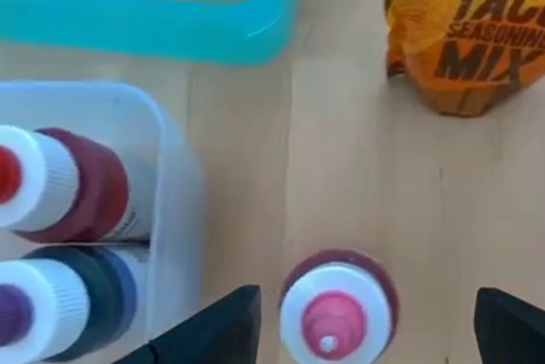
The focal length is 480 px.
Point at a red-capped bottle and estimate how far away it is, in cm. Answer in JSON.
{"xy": [9, 176], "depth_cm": 11.8}
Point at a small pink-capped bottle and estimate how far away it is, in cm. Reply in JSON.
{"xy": [338, 313], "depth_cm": 11.1}
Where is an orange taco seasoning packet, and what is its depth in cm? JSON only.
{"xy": [511, 21], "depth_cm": 13.9}
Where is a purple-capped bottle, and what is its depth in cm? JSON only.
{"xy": [15, 310], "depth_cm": 11.6}
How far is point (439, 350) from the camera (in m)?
0.21
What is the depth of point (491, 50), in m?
0.16
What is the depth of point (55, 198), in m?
0.13
